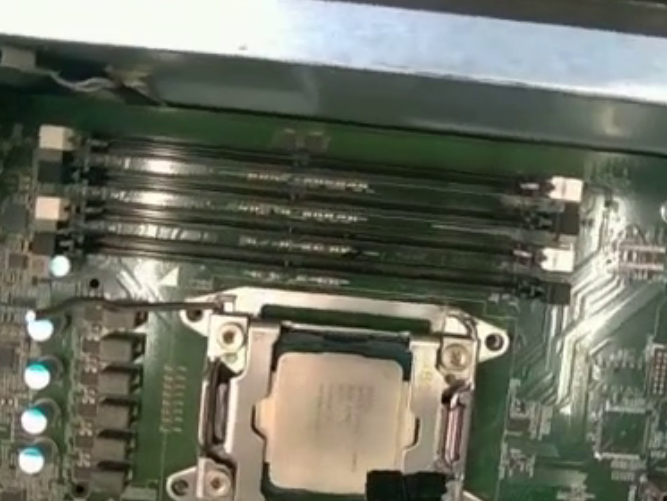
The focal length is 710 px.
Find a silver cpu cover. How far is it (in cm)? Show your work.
Pixel: (313, 401)
Edges: (203, 401), (468, 426)
Size in pixels = sqrt((468 - 203)^2 + (426 - 401)^2) = 266 px
Physical size ≈ 8.2 cm
Distance = focal length * physical size / size in pixels = 710 * 8.2 / 266 = 21.9 cm
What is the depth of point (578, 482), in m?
0.227
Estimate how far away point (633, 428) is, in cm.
22.7
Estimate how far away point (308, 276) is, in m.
0.220
